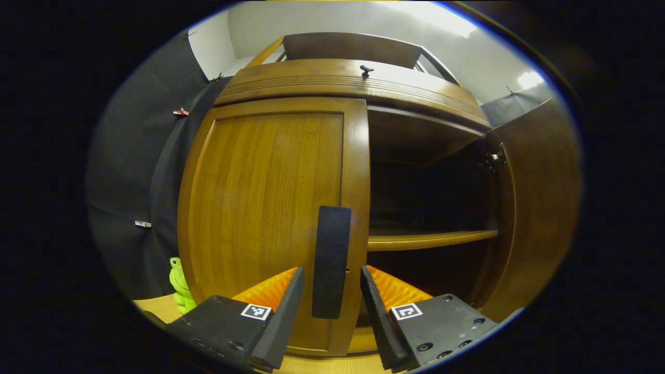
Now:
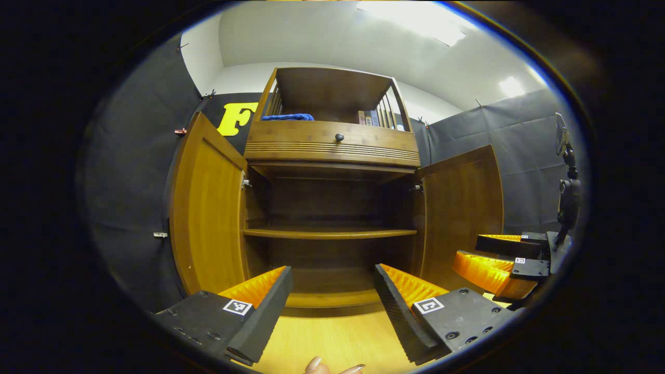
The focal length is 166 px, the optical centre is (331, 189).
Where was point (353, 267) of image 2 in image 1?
hidden
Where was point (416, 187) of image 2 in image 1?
[494, 157]
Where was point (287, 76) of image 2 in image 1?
[295, 40]
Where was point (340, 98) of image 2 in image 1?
hidden
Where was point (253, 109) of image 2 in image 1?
hidden
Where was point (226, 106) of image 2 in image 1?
hidden
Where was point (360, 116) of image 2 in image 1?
hidden
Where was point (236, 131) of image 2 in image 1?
hidden
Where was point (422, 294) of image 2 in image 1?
on the gripper
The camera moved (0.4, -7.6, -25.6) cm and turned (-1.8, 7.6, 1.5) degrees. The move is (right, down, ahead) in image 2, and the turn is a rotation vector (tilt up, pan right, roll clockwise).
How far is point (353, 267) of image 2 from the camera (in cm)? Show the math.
In image 1: hidden, so can't triangulate
Estimated depth ≈ 79.1 cm
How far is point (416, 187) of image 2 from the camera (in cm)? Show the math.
In image 1: (494, 157)
Lens distortion: too large to triangulate
Estimated depth ≈ 49.1 cm
